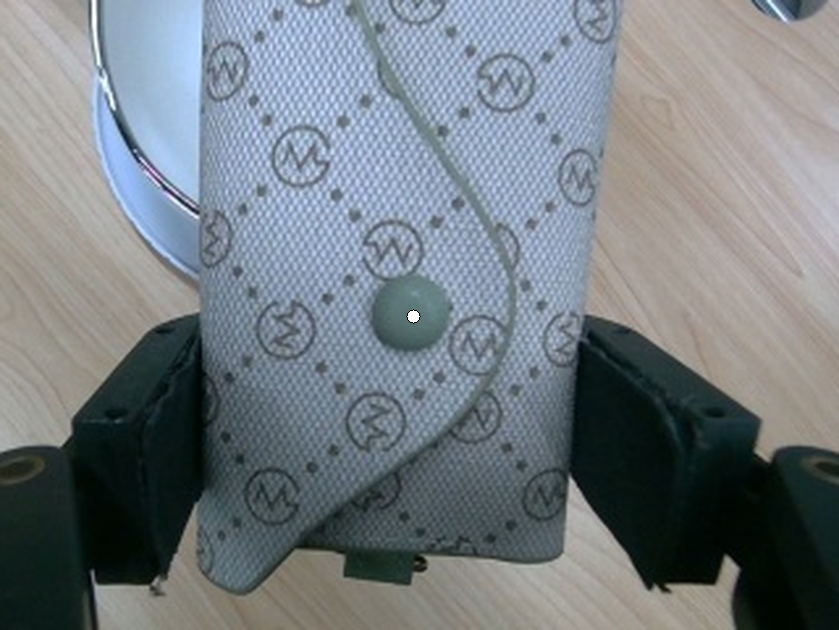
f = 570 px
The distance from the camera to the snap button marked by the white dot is 8 cm.
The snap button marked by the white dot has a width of 1 cm.
